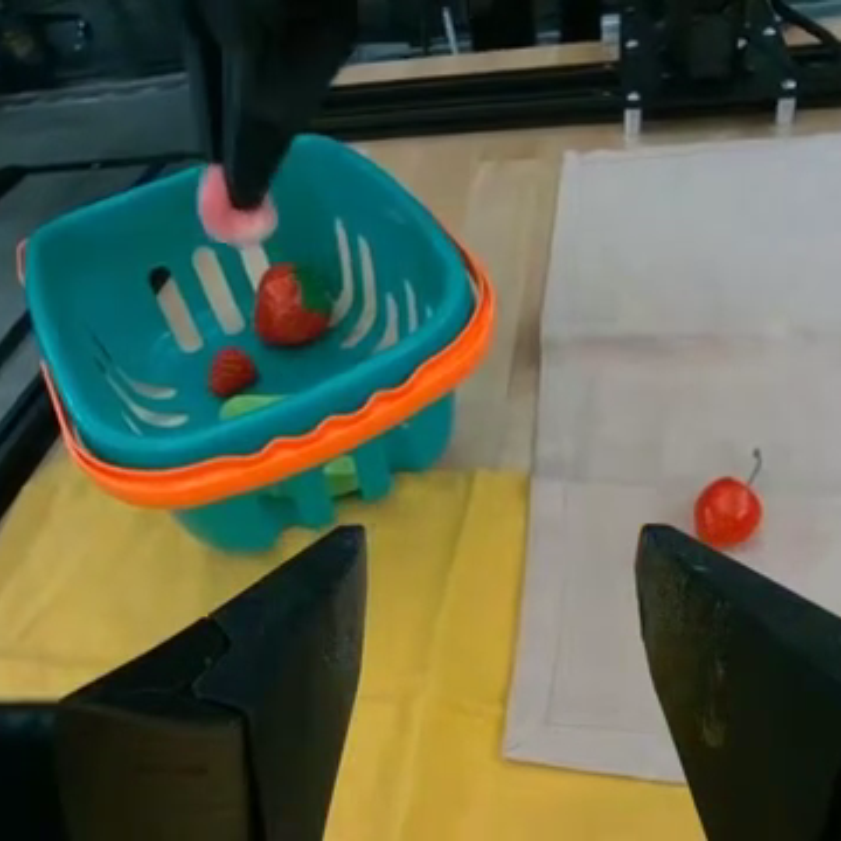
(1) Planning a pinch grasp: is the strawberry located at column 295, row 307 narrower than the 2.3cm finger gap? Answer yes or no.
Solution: no
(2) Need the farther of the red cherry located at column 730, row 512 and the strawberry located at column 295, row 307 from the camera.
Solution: the strawberry
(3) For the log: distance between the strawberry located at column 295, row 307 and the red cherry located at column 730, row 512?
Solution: 24.1cm
